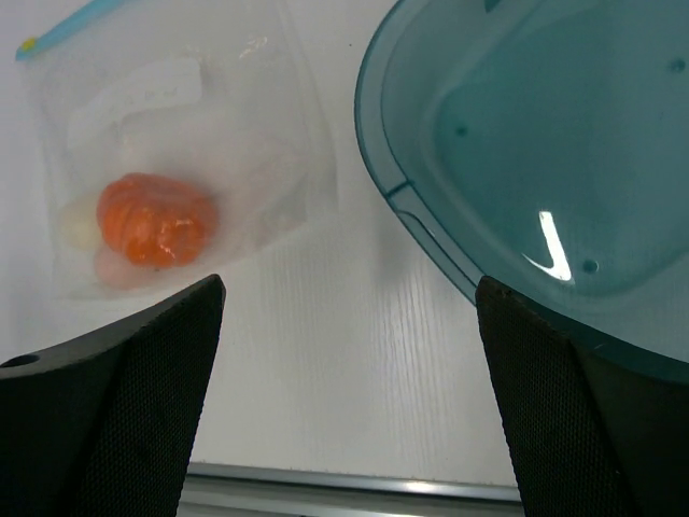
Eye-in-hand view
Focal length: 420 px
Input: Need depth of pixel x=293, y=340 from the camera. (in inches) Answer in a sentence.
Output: In camera coordinates, pixel x=293, y=340 has a depth of 13.8 inches.
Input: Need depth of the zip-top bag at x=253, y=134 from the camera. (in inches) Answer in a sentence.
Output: In camera coordinates, the zip-top bag at x=253, y=134 has a depth of 13.8 inches.
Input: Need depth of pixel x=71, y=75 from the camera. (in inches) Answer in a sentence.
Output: In camera coordinates, pixel x=71, y=75 has a depth of 15.4 inches.
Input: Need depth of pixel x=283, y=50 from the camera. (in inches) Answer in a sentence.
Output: In camera coordinates, pixel x=283, y=50 has a depth of 13.4 inches.
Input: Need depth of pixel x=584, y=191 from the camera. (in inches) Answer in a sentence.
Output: In camera coordinates, pixel x=584, y=191 has a depth of 11.6 inches.
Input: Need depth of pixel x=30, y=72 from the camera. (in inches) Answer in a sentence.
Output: In camera coordinates, pixel x=30, y=72 has a depth of 15.9 inches.
